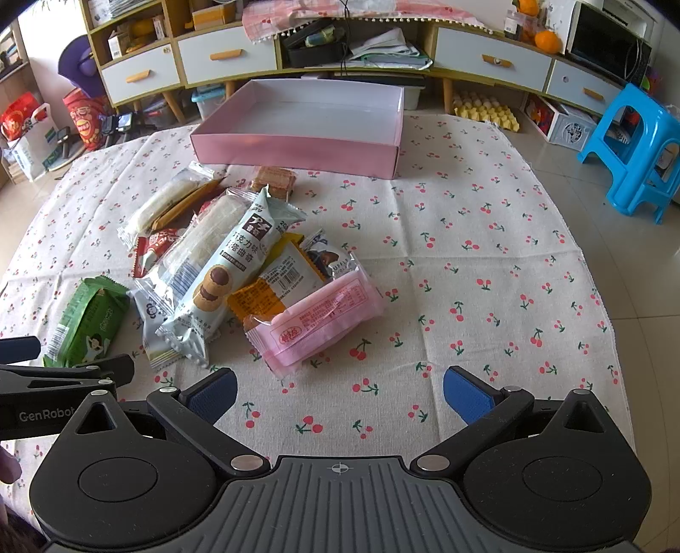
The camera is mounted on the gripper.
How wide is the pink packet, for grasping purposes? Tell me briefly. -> The pink packet is roughly 3.6 cm across.
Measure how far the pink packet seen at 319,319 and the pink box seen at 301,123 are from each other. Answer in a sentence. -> The pink packet seen at 319,319 and the pink box seen at 301,123 are 33.5 cm apart.
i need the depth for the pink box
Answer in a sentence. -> The photo places the pink box at a depth of 41.3 cm.
